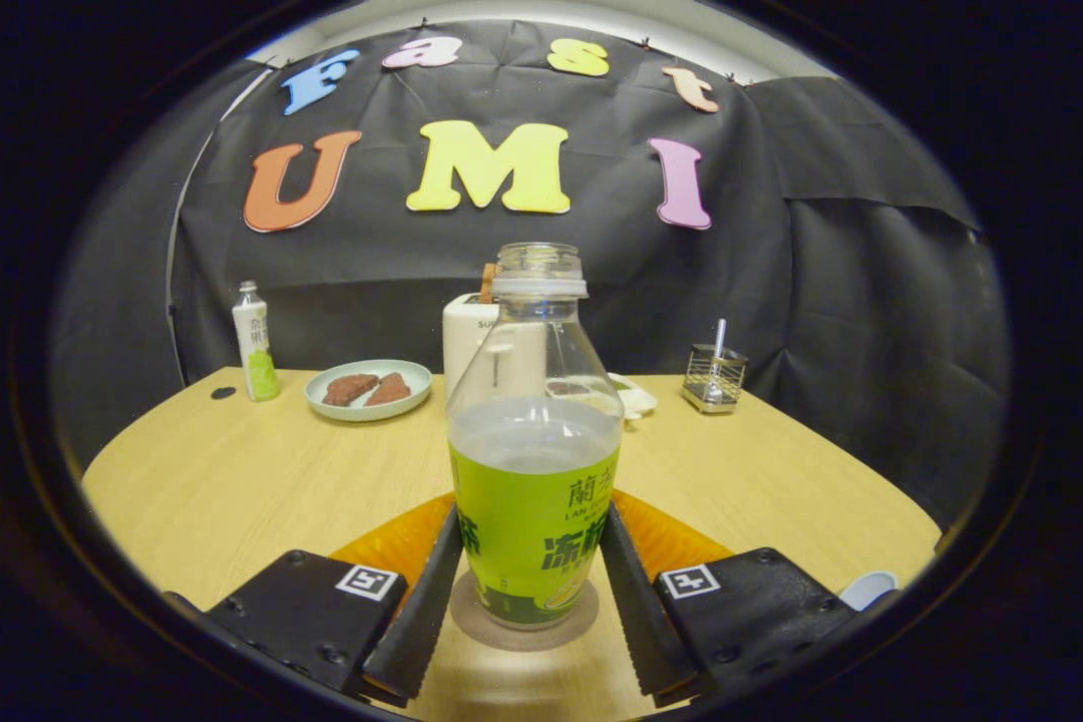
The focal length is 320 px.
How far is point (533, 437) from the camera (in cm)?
9.1
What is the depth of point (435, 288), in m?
0.57
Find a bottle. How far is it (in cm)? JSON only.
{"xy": [536, 407], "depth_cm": 9.5}
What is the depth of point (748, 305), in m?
0.66
